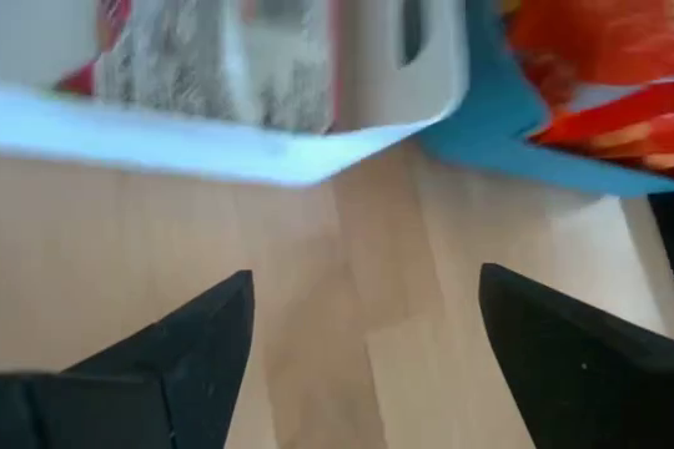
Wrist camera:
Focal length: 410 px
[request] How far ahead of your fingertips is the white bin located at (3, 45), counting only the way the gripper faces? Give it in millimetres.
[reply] 67
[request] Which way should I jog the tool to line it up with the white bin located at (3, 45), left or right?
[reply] left
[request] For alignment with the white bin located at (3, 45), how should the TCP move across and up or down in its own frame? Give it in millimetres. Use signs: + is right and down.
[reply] (-128, -65)
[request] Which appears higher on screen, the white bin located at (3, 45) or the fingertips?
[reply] the white bin located at (3, 45)
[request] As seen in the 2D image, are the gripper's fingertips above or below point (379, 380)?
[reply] above
